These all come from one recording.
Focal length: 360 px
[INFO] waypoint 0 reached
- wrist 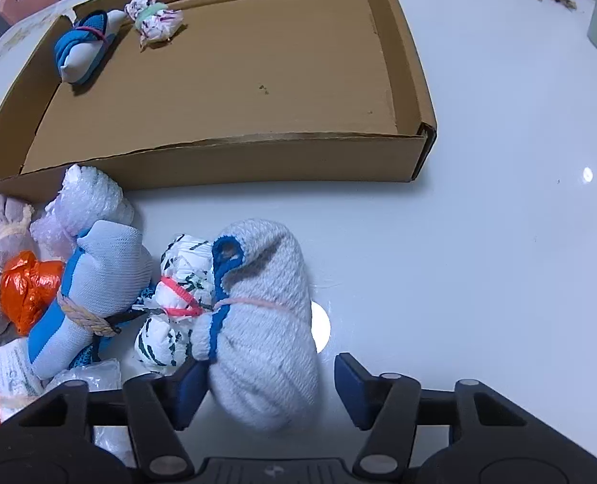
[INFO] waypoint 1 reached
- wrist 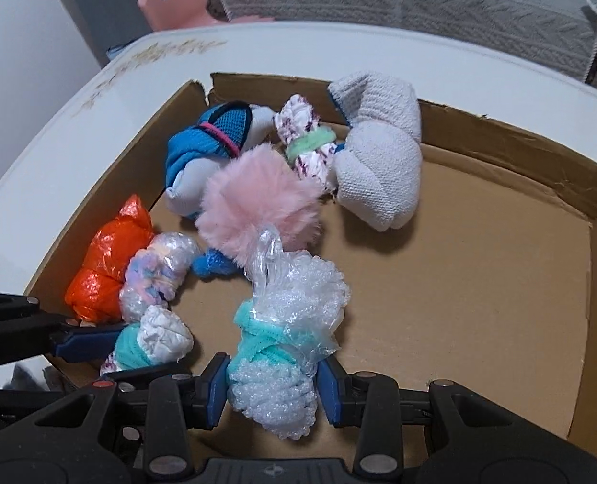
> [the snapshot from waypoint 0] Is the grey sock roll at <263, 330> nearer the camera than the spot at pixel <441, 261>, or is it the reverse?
The grey sock roll at <263, 330>
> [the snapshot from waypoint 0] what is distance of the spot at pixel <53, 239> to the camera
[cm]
14.2 cm
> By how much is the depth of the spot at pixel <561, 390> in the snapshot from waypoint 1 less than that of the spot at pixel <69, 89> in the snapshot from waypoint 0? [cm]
7.7 cm
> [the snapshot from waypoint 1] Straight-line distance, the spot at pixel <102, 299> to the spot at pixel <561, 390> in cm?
26.2 cm
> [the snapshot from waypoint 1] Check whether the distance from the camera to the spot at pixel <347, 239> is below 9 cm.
No
